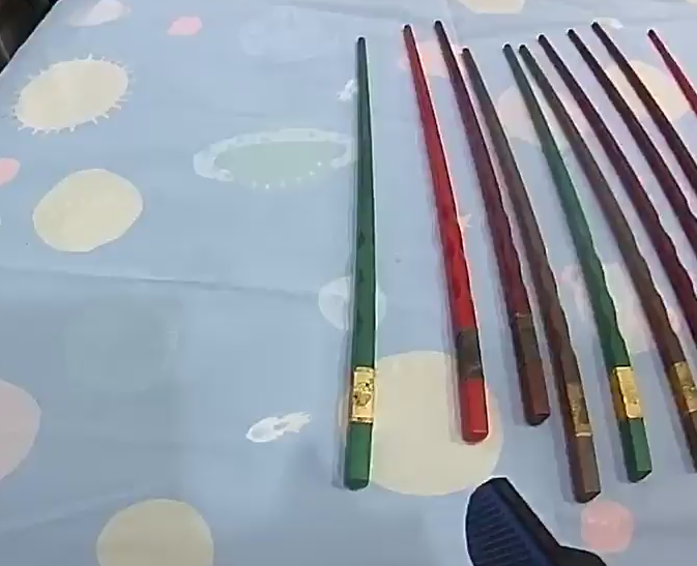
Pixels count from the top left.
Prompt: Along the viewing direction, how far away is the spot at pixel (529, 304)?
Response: 23.3 cm

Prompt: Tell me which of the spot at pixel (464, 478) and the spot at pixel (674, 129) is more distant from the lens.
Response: the spot at pixel (674, 129)

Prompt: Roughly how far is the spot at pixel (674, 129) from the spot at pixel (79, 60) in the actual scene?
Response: 32.6 cm

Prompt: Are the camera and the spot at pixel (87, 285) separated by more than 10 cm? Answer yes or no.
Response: yes

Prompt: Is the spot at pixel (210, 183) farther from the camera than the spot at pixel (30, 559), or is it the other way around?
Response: the spot at pixel (210, 183)

